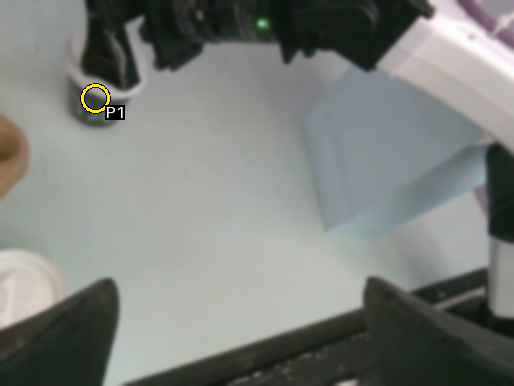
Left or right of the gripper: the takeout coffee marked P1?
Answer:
left
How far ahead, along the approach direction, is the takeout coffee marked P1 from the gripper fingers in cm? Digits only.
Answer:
34.1
